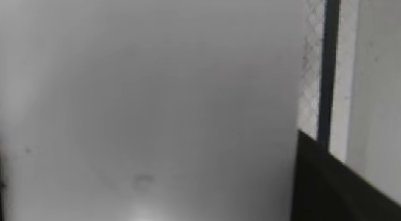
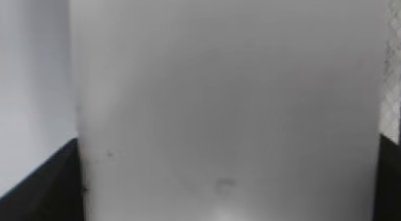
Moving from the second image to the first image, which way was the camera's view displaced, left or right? right
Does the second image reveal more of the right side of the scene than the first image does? no
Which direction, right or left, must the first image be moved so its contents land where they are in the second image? right
